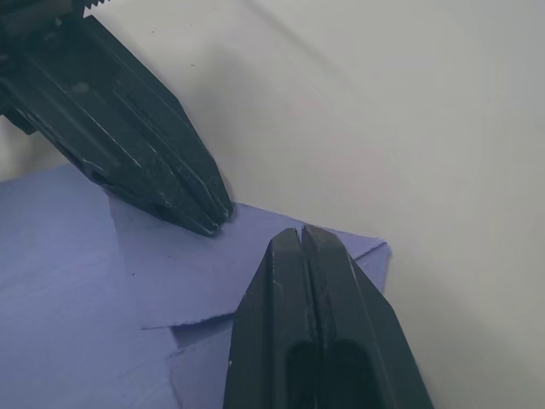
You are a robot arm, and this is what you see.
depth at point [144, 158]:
9 centimeters
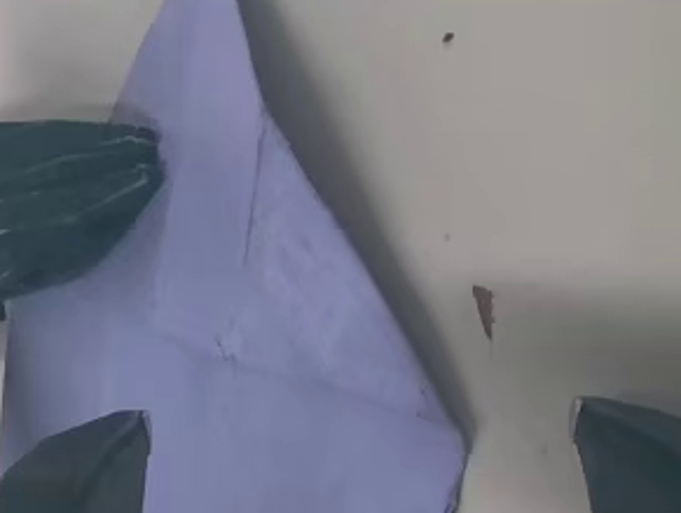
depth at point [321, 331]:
14 centimeters
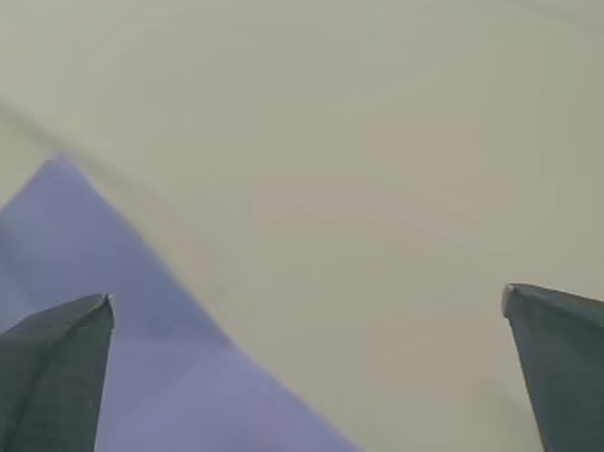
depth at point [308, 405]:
14 centimeters
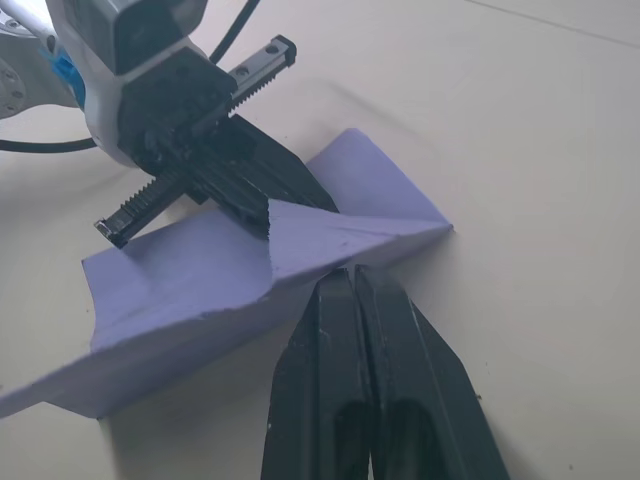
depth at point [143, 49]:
14 centimeters
